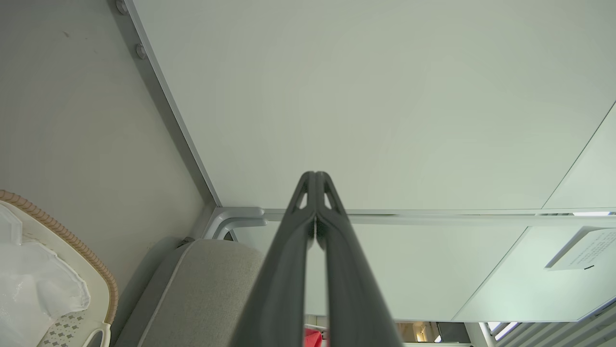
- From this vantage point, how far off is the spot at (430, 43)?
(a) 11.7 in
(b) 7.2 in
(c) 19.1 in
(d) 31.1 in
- c
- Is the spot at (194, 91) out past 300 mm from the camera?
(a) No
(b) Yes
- b
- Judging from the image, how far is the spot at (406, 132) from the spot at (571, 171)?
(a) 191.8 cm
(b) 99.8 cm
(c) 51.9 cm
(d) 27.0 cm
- c
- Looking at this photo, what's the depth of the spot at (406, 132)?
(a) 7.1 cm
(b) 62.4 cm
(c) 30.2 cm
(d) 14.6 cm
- b
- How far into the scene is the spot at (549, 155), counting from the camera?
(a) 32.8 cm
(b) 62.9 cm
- b
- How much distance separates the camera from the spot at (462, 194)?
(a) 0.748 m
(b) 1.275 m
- a
